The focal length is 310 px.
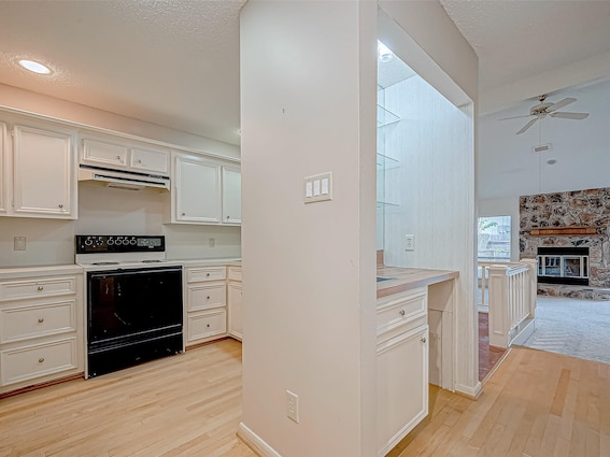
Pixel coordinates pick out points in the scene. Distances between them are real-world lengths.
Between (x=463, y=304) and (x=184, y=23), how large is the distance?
8.63 ft

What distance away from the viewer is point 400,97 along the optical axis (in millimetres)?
2608

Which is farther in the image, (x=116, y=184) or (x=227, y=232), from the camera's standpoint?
(x=227, y=232)

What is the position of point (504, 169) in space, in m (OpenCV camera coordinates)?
(4.61, -1.37, 7.14)

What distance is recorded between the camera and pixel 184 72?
245 centimetres

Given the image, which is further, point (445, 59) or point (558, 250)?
point (558, 250)

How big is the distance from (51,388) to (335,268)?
102 inches

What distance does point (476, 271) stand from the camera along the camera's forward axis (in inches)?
87.0

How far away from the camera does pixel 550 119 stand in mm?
5281

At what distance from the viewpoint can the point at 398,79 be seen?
255 centimetres

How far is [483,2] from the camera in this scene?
176cm

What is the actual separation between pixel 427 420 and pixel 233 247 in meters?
3.10

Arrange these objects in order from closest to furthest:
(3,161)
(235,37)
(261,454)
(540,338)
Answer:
(261,454) → (235,37) → (3,161) → (540,338)

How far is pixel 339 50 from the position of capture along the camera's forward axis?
49.4 inches

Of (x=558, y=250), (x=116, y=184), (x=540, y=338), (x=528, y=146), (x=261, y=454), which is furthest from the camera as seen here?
(x=558, y=250)

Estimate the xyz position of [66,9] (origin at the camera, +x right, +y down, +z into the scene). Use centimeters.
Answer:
(-136, -125, 176)

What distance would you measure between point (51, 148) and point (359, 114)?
276 centimetres

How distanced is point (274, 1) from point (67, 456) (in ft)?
8.55

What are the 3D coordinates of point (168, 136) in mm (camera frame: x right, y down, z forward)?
(-1607, -1089, 3636)

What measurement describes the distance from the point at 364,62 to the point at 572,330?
206 inches

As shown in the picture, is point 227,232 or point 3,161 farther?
point 227,232

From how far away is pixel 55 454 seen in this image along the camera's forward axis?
166 cm

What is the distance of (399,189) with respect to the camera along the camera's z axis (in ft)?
8.58
